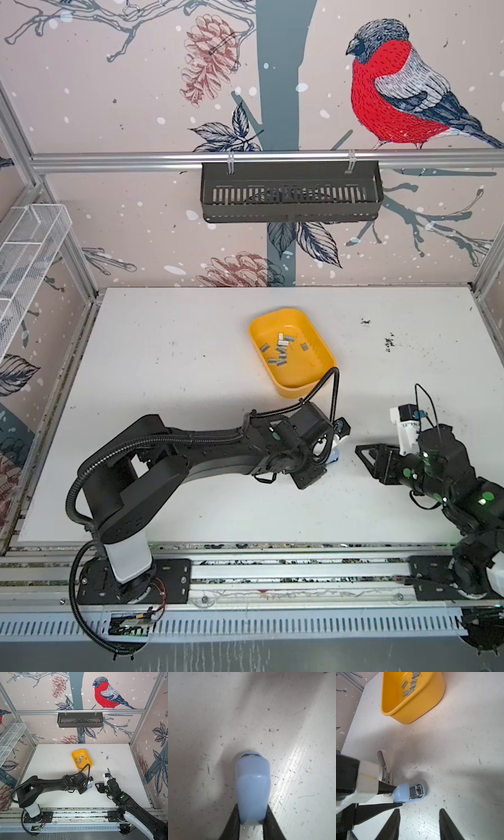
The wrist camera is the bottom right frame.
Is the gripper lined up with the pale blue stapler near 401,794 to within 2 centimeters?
No
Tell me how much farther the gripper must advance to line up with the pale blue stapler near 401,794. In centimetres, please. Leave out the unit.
4.9
